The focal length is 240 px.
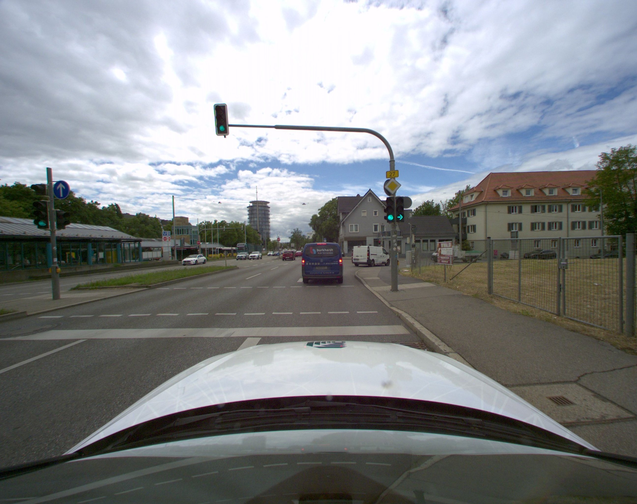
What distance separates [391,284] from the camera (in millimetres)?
8338

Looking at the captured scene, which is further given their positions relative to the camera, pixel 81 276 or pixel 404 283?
pixel 81 276

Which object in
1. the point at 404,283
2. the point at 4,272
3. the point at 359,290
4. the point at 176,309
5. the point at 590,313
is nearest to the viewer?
the point at 590,313

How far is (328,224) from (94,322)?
5347 cm

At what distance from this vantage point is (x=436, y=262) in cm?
988

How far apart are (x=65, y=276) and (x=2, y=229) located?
179 inches

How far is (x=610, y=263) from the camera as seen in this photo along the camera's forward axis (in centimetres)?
374

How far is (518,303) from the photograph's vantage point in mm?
5722

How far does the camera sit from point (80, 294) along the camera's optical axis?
8.86 m

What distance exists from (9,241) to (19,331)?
2249cm

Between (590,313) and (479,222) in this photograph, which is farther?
(479,222)

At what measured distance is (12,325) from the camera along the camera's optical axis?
5.12 metres

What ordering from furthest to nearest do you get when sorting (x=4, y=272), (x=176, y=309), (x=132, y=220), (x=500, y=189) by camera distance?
(x=132, y=220) > (x=500, y=189) > (x=4, y=272) > (x=176, y=309)

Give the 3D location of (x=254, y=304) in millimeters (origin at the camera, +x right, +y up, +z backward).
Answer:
(-1965, -1533, -6890)

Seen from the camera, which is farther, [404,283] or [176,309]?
[404,283]

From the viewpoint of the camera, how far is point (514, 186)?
41346mm

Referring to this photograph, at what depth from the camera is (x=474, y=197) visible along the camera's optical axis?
4260 cm

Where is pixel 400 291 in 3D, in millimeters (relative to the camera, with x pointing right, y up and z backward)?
(2701, -1393, -8289)

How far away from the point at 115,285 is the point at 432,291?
41.6 feet

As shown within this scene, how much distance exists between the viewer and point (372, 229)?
4365 centimetres

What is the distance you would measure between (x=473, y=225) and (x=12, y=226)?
184 feet

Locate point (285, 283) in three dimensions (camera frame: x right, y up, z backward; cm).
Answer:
(-172, -151, -1096)

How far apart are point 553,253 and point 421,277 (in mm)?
6151
